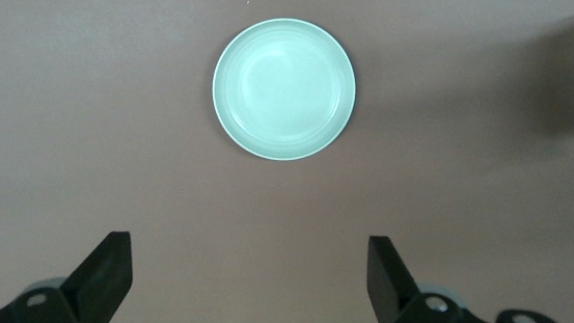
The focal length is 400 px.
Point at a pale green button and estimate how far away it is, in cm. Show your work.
Position in the image: (284, 78)
Endpoints: (213, 89), (354, 89)
Size in pixels = 354 - 213 = 141 px
True size: about 18.6 cm
Distance from the camera = focal length * true size / size in pixels = 400 * 18.6 / 141 = 52.8 cm
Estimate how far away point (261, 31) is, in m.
0.528
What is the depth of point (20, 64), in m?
0.547
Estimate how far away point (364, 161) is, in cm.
55.9
